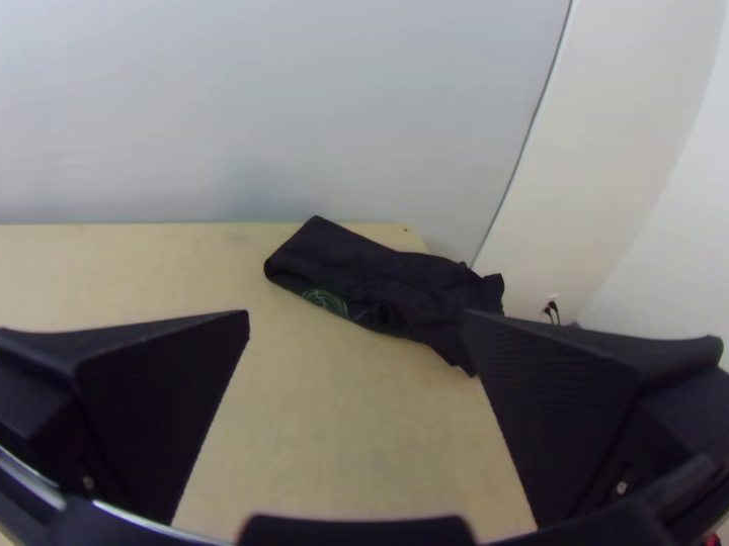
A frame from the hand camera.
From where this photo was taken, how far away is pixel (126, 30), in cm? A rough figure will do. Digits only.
32
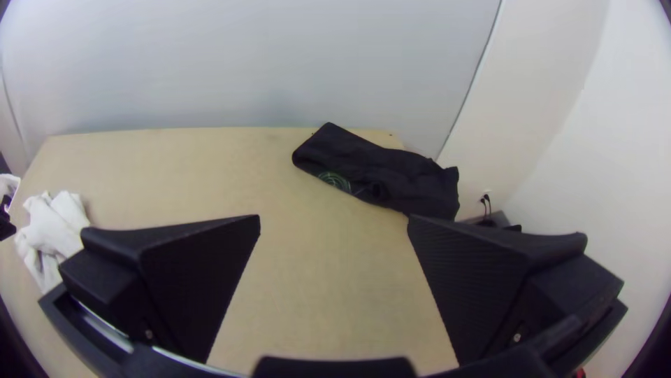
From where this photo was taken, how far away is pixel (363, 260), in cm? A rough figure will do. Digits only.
34
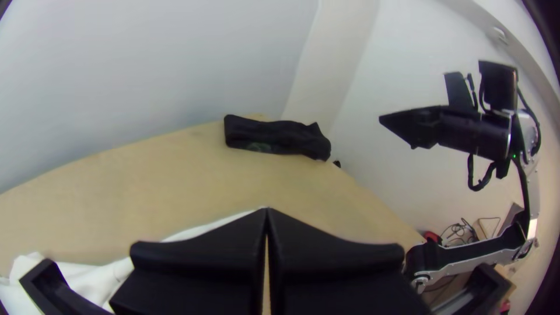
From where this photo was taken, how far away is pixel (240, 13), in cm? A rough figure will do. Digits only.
51
